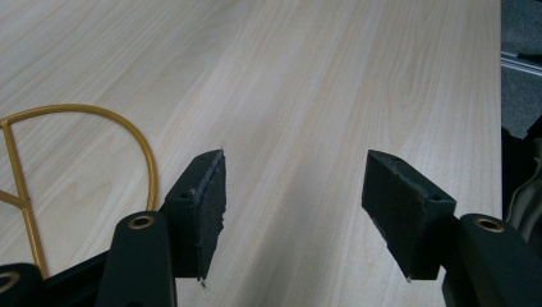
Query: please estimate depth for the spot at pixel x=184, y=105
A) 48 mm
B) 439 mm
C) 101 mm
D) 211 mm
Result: D
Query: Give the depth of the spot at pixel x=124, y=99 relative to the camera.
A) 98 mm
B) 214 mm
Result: B
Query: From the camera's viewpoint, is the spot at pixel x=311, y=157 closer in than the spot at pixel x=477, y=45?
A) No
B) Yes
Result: B
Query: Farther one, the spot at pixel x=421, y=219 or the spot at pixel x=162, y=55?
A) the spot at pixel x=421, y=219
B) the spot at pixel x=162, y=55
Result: B
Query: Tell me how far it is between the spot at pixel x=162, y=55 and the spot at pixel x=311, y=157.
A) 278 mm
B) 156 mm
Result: B
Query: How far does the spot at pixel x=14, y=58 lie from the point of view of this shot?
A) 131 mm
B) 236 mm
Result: B
